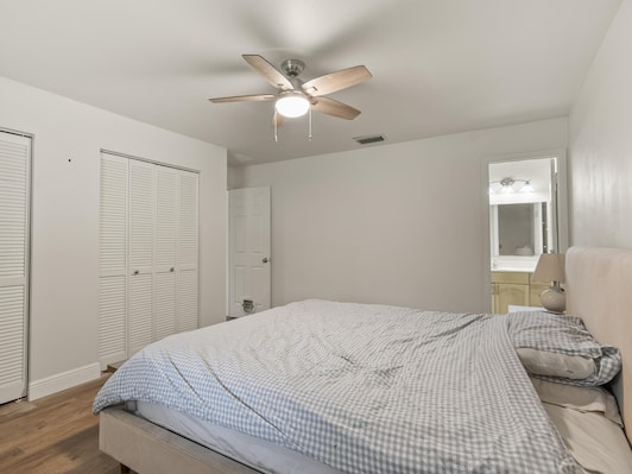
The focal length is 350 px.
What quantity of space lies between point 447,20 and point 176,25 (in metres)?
1.46

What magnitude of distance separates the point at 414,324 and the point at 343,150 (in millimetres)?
2689

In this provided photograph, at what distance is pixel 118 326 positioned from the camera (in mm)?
3196

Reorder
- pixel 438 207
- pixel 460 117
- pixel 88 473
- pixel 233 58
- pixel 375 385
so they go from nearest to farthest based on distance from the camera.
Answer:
1. pixel 375 385
2. pixel 88 473
3. pixel 233 58
4. pixel 460 117
5. pixel 438 207

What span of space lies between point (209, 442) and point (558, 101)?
139 inches

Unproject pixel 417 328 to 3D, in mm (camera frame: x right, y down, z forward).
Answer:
(645, 586, 2317)

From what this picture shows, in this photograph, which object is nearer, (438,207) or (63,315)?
(63,315)

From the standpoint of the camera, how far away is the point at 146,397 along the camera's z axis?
5.32 ft

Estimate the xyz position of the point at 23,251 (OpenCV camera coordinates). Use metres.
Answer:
(-2.21, 0.11, 2.52)

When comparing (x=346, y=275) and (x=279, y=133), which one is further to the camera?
(x=346, y=275)

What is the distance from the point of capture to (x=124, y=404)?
5.80ft

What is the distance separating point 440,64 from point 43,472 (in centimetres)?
329

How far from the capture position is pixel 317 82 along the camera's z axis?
2114mm

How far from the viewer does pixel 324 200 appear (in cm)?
466

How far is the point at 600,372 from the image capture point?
144 centimetres

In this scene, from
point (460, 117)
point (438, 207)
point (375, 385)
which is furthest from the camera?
point (438, 207)

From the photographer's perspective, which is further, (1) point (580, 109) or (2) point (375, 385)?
(1) point (580, 109)

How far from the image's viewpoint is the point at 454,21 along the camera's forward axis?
1.93 meters

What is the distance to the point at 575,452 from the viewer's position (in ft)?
3.74

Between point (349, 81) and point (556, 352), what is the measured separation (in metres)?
1.72

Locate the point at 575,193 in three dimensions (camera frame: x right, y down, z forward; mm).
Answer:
(2112, -362, 3022)

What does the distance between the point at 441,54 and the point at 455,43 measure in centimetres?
12

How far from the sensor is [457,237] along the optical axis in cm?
387
